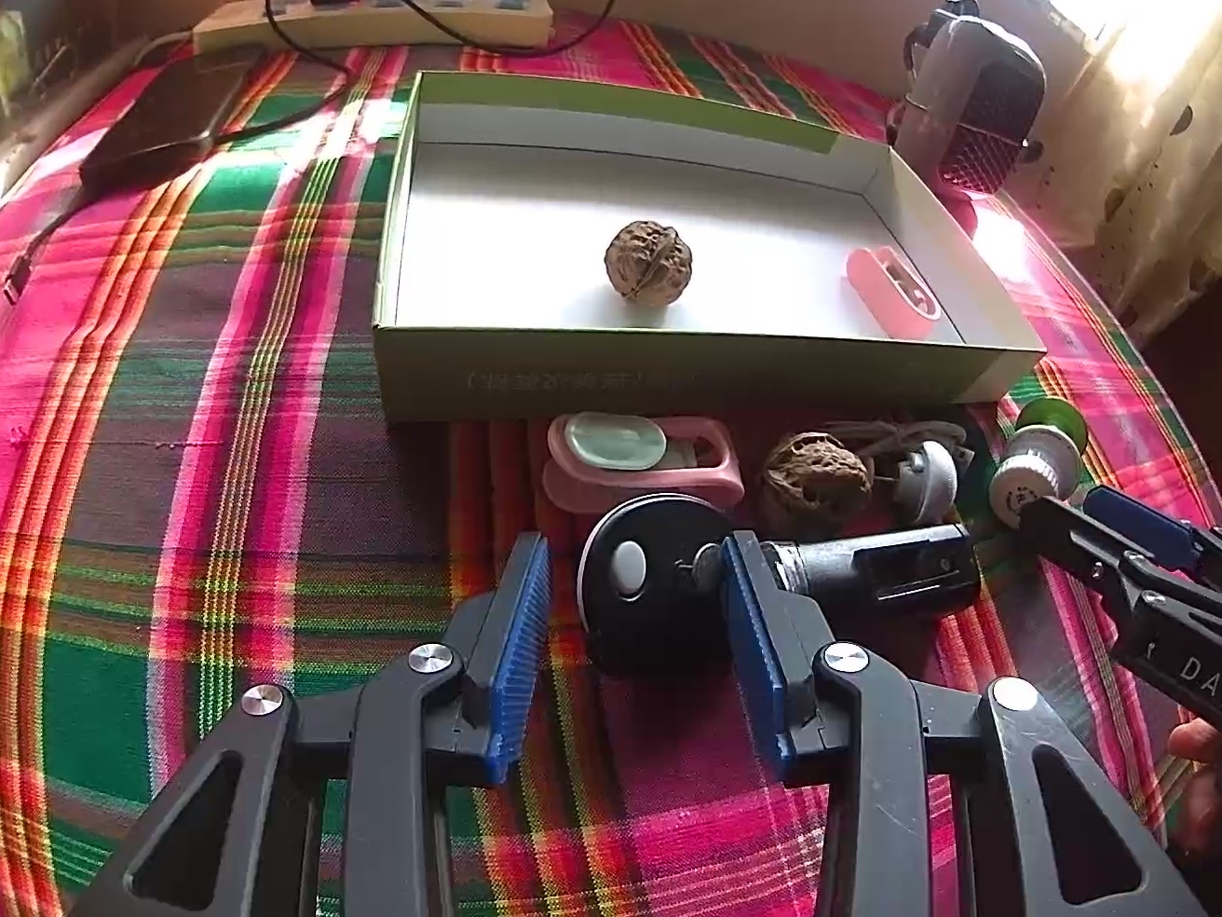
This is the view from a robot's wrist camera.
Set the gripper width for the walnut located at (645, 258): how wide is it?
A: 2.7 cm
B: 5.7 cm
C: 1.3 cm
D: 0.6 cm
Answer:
A
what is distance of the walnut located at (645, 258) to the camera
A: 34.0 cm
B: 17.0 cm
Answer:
B
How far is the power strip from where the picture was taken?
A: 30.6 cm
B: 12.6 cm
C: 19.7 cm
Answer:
A
